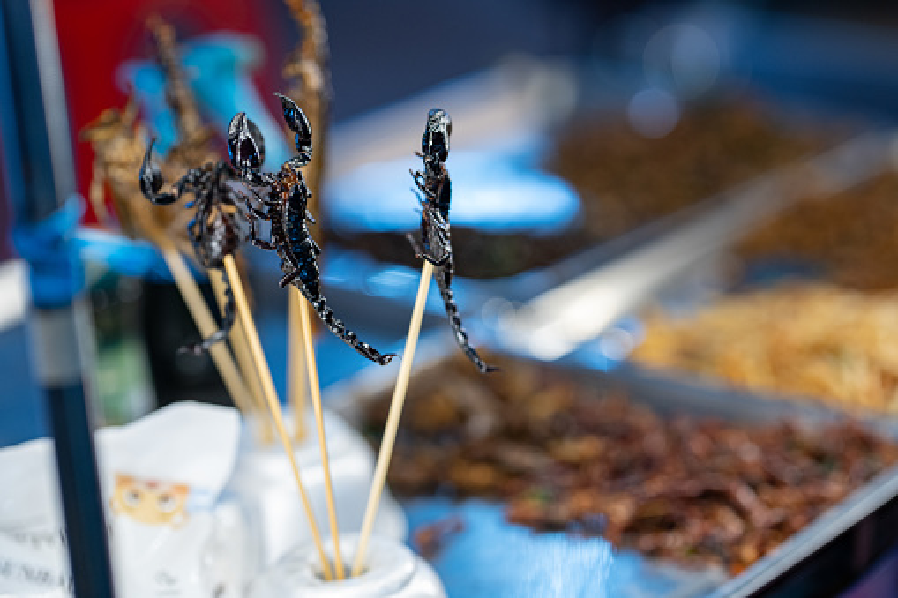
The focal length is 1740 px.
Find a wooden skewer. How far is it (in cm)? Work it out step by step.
Position in the image: (274, 401)
Endpoints: (228, 256), (330, 577)
Apparent size = sqrt((330 - 228)**2 + (577 - 256)**2) = 337 px
Actual size ~ 16.0 cm
Distance from the camera = focal length * actual size / apparent size = 1740 * 16.0 / 337 = 82.6 cm
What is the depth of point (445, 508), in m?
1.116
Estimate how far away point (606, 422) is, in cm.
121.0
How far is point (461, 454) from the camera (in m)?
1.183
